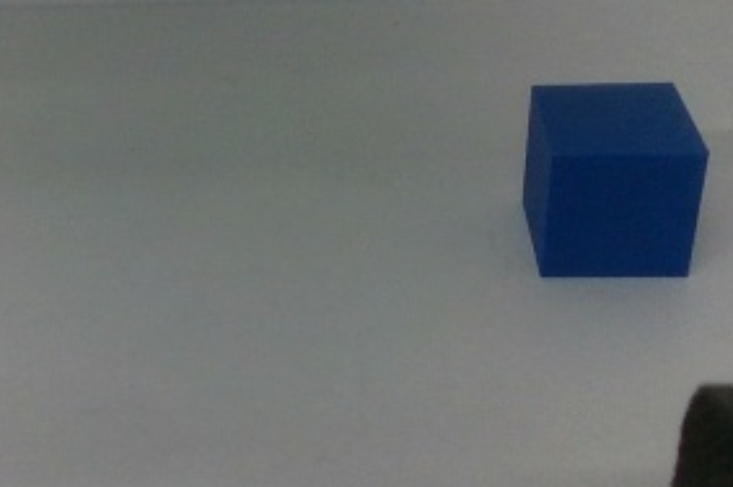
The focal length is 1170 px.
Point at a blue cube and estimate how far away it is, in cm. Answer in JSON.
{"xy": [612, 151], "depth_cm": 38.8}
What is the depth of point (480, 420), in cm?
36.2
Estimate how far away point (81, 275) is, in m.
0.435
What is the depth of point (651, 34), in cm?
58.9
